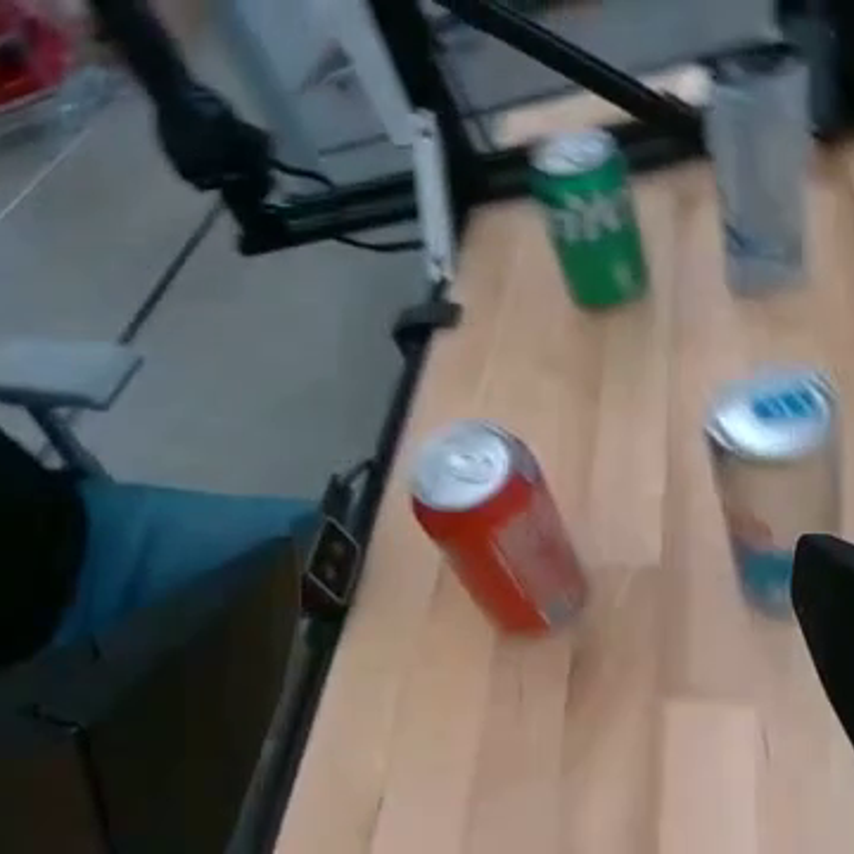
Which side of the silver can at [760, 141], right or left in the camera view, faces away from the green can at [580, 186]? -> right
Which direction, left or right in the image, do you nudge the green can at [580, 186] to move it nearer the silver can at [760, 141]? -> right
